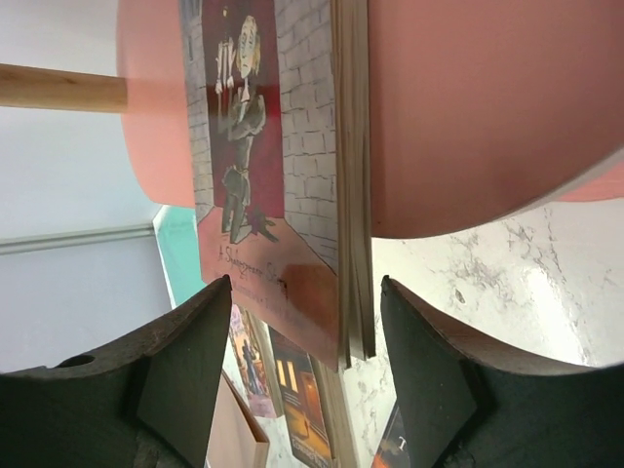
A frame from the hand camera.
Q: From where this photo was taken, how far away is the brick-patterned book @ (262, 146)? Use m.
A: I'd estimate 0.142 metres.
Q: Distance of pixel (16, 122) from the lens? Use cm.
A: That's 47.8 centimetres.
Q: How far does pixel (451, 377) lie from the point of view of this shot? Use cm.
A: That's 7.8 centimetres.
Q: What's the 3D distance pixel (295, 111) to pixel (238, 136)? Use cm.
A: It comes to 4.3 centimetres.
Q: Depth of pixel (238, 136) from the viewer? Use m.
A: Estimated at 0.157 metres.
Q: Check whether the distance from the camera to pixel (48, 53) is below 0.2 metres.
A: No.
